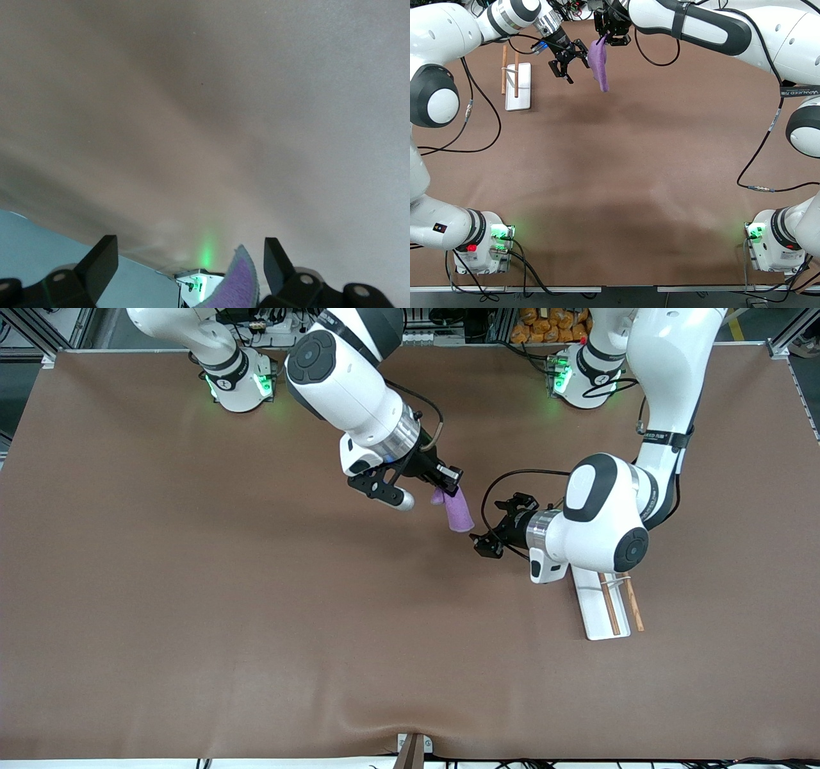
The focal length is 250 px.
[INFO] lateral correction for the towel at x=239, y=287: Right
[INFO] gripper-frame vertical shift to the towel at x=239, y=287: Down by 28 millimeters
